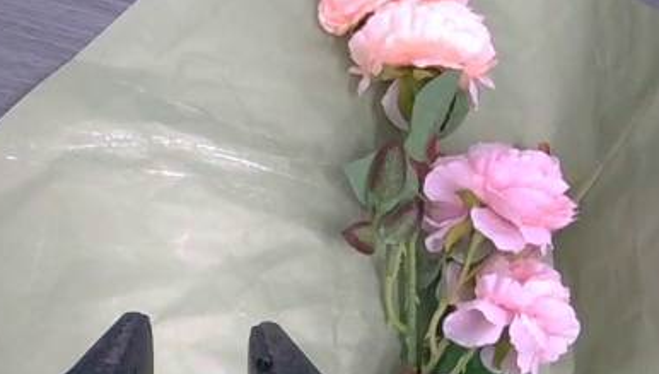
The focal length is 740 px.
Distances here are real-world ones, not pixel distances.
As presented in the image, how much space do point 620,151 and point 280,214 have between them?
18.7cm

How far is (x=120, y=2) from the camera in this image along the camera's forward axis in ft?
1.281

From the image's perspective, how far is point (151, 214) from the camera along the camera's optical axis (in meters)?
0.371

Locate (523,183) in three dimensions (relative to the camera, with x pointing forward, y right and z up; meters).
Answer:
(0.375, 0.091, 0.001)

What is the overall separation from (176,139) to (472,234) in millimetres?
162

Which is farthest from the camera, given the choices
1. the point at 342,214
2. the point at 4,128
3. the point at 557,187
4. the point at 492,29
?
the point at 492,29

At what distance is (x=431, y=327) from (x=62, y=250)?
0.634 ft

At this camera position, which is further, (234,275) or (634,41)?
(634,41)

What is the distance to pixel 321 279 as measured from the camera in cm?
40.2

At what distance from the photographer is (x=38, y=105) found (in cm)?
35.8

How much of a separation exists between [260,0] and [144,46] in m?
0.074

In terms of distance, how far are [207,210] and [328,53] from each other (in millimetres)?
118

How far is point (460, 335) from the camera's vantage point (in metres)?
0.382

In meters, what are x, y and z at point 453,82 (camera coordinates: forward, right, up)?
(0.404, 0.062, 0.053)

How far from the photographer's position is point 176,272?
37.1cm

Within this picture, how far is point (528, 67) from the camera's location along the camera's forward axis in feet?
1.552

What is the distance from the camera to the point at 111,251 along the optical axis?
360 mm

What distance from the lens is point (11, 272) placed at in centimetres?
33.8

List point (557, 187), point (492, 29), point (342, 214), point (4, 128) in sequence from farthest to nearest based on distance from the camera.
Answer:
point (492, 29), point (342, 214), point (557, 187), point (4, 128)

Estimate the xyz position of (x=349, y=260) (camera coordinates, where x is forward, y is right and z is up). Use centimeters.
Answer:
(41.1, 0.9, -4.1)

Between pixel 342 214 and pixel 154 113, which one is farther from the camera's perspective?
pixel 342 214

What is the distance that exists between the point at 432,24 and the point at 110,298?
21.3cm

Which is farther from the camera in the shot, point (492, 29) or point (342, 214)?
point (492, 29)
